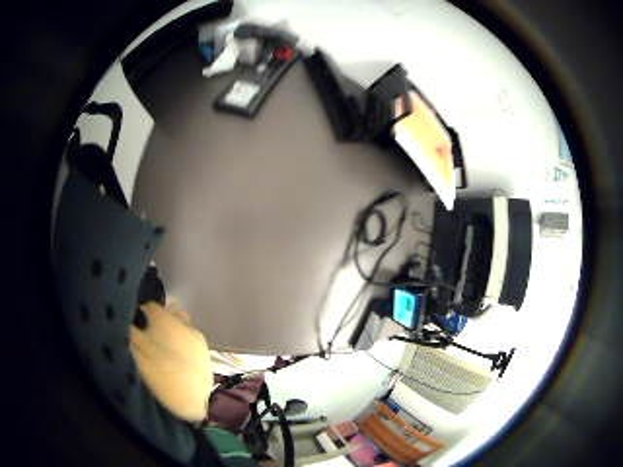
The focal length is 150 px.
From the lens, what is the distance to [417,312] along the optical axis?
27.5cm

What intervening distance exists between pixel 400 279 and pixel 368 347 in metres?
0.22

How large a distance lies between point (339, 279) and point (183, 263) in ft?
0.96

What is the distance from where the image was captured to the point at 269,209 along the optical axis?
0.24 metres

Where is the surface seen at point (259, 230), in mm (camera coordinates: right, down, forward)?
(-93, 9, 233)

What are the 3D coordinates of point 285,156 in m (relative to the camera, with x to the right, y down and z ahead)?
(-0.056, -0.125, 0.250)

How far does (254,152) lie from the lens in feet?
0.75

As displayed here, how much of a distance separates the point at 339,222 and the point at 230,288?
0.24 metres

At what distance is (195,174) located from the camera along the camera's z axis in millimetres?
188

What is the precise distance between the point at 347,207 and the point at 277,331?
29.0cm

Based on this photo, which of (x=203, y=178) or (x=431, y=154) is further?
(x=431, y=154)

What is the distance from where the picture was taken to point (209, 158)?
19.7 cm

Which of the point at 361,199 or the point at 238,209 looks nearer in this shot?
the point at 238,209

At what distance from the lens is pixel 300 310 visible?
260 millimetres

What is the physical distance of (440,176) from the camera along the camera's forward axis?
29.6 centimetres

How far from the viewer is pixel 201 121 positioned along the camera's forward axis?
7.22 inches

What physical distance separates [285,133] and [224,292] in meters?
0.31

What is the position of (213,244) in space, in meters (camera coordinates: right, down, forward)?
(-0.164, 0.031, 0.202)

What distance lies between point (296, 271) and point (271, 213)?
11.3 cm

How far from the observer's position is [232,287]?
213mm

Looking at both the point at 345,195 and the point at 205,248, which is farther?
the point at 345,195
